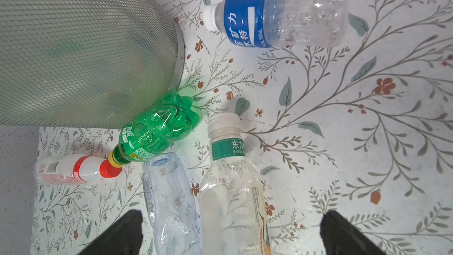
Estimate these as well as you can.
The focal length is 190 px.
| the white-capped bottle at (236, 244) lateral position vs fingertips | Right 0.2 centimetres. |
| finger-to-green bottle at (166, 123) gap | 17.8 centimetres. |
| gripper advance to level with the white-capped bottle at (236, 244) | 4.0 centimetres. |
| tool-frame up/down offset to the white-capped bottle at (236, 244) | Down 8.3 centimetres. |
